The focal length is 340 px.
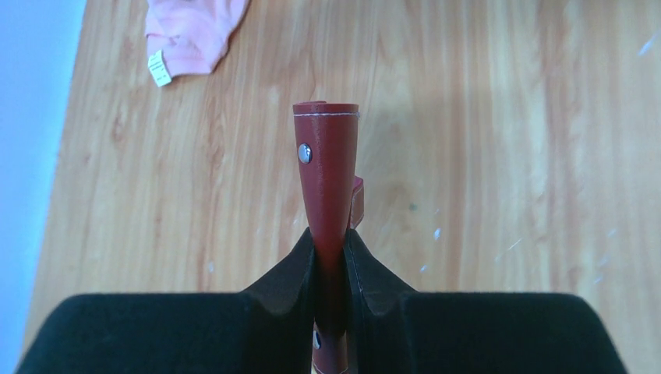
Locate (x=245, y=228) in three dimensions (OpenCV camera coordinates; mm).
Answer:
(-86, 36, 316)

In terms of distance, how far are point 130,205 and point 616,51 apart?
47.6cm

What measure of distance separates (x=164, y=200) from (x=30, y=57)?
1.188 ft

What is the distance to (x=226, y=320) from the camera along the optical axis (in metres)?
0.03

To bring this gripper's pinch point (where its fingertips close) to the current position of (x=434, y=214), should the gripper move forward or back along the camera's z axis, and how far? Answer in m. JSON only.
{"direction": "forward", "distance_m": 0.090}

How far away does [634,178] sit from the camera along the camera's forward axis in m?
0.19

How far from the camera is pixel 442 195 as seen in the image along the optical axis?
0.781ft

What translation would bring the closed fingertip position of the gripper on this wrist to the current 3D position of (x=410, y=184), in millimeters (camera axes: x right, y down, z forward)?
(56, -23, 101)

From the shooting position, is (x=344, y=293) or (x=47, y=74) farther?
(x=47, y=74)

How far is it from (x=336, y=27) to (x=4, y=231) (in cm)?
54.1

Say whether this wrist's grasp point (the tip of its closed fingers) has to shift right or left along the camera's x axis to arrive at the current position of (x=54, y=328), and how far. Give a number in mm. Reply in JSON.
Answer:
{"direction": "left", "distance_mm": 27}

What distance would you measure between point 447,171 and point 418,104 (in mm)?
57

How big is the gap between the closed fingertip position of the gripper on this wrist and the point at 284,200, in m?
0.16

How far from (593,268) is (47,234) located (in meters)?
0.64

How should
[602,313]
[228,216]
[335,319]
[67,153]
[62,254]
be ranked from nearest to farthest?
[335,319]
[602,313]
[228,216]
[62,254]
[67,153]

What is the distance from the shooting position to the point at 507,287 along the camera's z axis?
21.1cm

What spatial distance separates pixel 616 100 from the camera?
20.0 cm

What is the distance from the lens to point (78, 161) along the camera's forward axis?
0.48 meters

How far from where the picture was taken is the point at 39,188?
1.662 feet

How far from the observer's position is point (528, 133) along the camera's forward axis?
0.22m

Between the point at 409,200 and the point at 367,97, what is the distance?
9.3 cm

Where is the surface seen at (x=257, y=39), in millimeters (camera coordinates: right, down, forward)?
(-82, -157, 348)

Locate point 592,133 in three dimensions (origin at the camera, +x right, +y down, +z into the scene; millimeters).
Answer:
(156, -35, 203)

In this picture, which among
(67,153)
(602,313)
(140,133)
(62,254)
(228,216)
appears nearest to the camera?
(602,313)

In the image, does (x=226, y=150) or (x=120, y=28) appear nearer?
(x=226, y=150)

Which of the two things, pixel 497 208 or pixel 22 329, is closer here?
pixel 497 208

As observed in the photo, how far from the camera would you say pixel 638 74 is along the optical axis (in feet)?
0.65
